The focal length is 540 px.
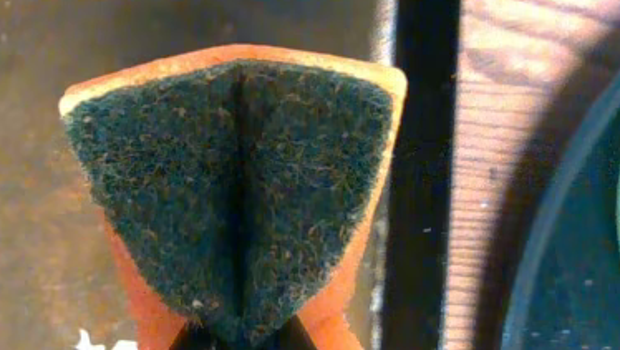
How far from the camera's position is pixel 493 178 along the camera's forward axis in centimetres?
22.1

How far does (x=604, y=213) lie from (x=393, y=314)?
9.6 centimetres

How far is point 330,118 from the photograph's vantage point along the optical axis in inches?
3.52

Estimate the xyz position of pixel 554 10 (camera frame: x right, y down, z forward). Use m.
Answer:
(0.098, -0.067, 0.226)

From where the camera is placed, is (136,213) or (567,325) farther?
(567,325)

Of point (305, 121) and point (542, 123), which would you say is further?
point (542, 123)

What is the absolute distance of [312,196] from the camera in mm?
89

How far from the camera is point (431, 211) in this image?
179mm

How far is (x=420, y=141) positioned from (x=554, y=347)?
101mm

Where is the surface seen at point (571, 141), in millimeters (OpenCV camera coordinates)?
(95, -13, 210)

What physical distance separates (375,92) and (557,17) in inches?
6.66

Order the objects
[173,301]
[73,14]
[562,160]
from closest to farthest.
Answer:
1. [173,301]
2. [73,14]
3. [562,160]

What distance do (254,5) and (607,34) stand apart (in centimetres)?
14.7

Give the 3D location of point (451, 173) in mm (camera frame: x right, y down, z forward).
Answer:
(43, -1, 172)

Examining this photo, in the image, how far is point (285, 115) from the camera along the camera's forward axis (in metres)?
0.09

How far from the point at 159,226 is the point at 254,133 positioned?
0.86 inches

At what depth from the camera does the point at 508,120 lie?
22.2cm

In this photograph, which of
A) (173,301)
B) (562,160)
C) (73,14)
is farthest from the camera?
(562,160)

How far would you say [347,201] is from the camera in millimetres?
89

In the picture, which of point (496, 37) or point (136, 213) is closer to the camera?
point (136, 213)

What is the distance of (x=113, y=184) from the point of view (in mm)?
83

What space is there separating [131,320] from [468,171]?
0.451 ft

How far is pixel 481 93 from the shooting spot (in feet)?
0.72
